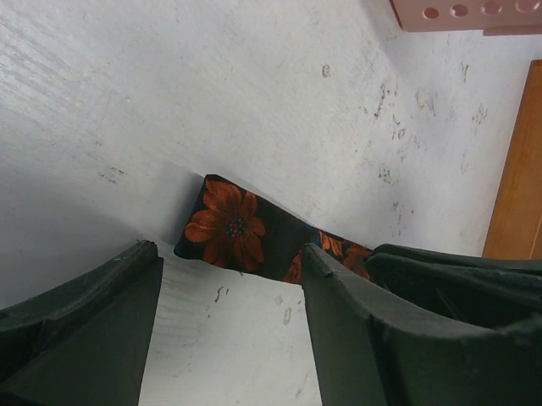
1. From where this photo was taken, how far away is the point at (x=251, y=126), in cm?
17.3 centimeters.
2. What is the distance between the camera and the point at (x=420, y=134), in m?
0.295 meters.
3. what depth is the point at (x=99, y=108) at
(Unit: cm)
12.3 centimeters.
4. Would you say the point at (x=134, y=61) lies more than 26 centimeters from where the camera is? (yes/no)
No.
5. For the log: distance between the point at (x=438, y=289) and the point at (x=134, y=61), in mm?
176 millimeters.
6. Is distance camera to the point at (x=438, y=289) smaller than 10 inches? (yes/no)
Yes.
